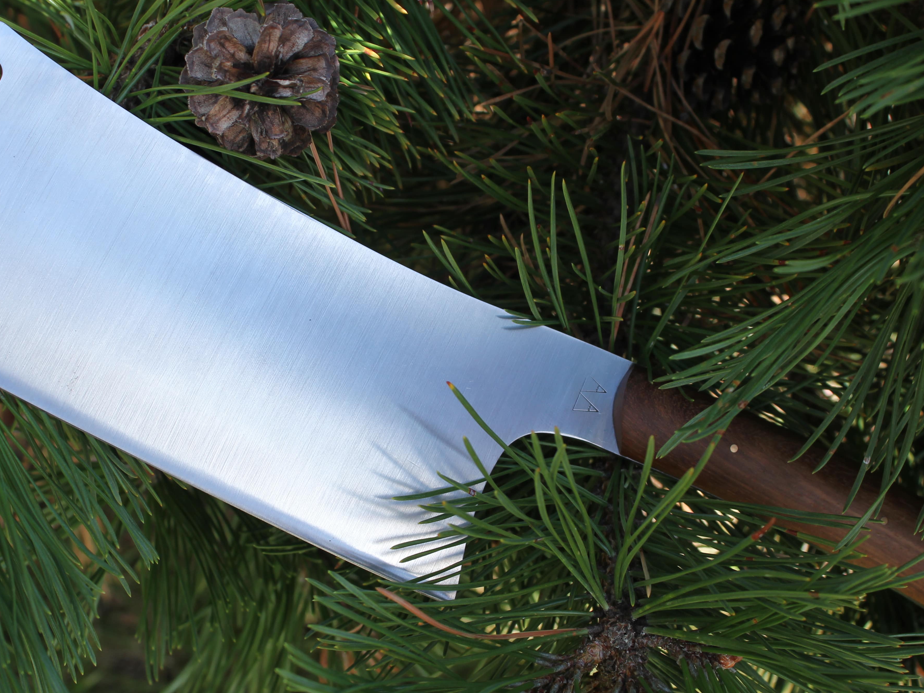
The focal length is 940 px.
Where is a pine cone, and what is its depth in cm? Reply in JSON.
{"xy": [284, 79], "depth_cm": 24.6}
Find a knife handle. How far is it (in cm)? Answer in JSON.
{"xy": [827, 493], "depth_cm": 26.0}
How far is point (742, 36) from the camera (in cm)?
29.4
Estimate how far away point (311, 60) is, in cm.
24.7
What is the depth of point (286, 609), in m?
0.341
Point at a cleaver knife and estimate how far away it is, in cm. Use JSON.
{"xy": [261, 333], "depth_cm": 25.8}
